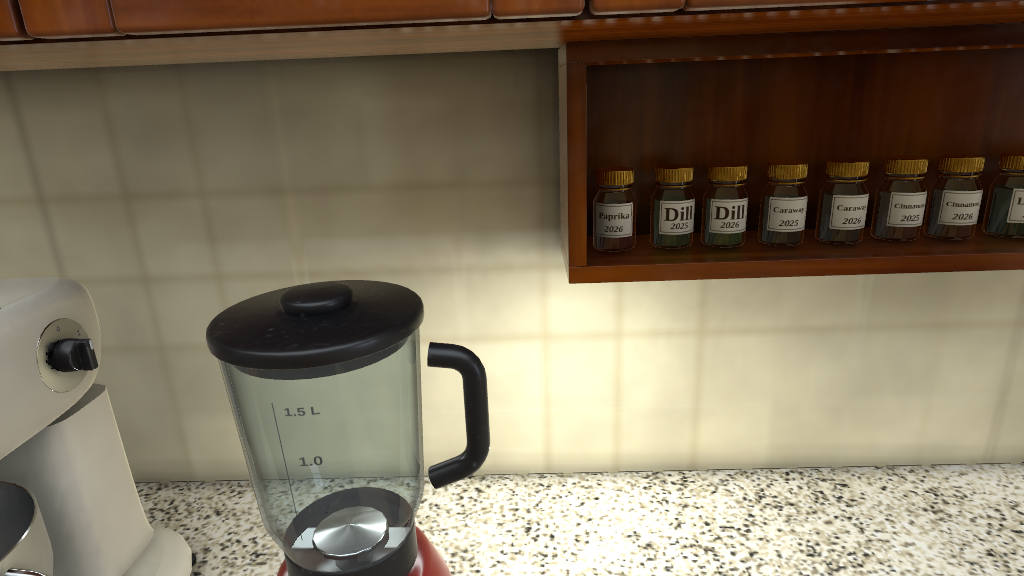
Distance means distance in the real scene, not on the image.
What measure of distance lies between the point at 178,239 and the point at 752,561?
0.772 m

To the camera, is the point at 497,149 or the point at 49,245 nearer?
the point at 497,149

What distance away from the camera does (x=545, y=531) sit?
74.9 cm

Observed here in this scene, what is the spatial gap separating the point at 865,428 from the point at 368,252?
0.691 metres

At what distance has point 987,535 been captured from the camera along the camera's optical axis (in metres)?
0.714

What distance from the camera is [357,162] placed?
0.730 metres

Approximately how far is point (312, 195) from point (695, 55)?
0.455 m

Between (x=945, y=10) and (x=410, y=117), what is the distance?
504 mm

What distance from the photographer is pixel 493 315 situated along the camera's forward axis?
787 millimetres

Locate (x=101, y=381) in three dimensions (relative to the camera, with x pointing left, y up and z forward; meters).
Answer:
(0.547, -0.125, 0.827)

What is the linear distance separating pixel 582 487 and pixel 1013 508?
0.521 meters

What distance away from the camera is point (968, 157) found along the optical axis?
0.635 meters

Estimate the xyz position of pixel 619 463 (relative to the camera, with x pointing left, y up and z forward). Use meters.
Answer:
(-0.148, -0.241, 0.852)

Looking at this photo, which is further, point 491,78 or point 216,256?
point 216,256

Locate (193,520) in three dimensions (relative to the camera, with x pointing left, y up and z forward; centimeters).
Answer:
(40.7, -29.7, 79.4)

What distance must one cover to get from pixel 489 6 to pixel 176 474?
80.4 centimetres

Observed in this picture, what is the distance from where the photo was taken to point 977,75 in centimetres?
67.7

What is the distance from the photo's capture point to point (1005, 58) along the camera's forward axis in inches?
26.41

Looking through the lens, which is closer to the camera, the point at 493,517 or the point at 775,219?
the point at 775,219

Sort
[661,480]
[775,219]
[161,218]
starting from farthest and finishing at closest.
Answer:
1. [661,480]
2. [161,218]
3. [775,219]

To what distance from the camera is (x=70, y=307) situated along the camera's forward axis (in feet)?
1.959

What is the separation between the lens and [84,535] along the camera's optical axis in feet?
2.040

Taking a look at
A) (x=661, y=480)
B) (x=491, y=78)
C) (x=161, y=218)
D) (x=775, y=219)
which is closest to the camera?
(x=775, y=219)
